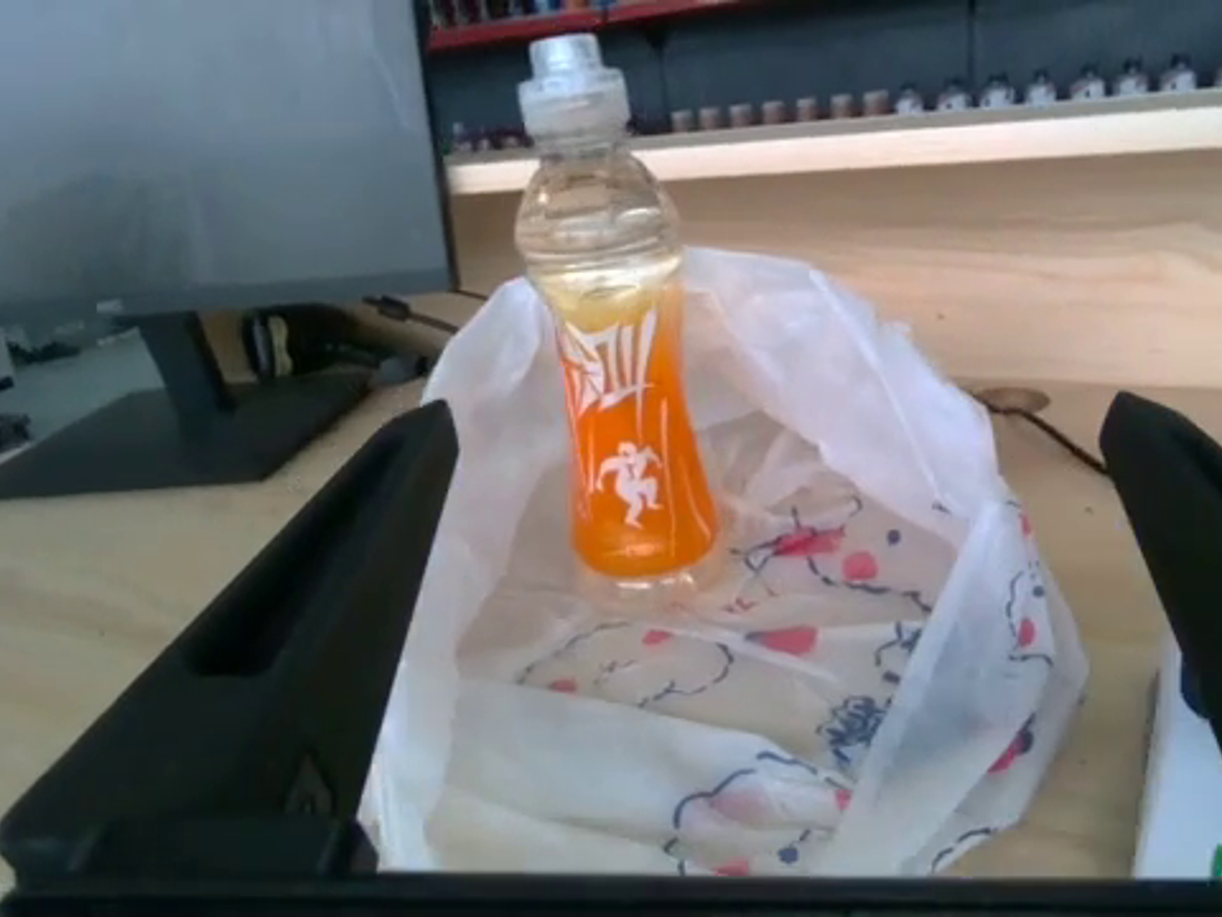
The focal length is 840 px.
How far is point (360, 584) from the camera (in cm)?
8.8
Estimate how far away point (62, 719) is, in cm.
36.3
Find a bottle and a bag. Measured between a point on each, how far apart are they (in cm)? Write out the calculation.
Bottle: at (607, 345), depth ≈ 33.9 cm
Bag: at (754, 689), depth ≈ 33.4 cm
Difference in the image plane ≈ 15.0 cm
Depth difference = 33.9 − 33.4 = 0.5 cm
Straight-line distance = √(difference in the image plane² + depth difference²) = √(15.0² + 0.5²) = 15.0 cm
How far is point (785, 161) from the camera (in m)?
0.474
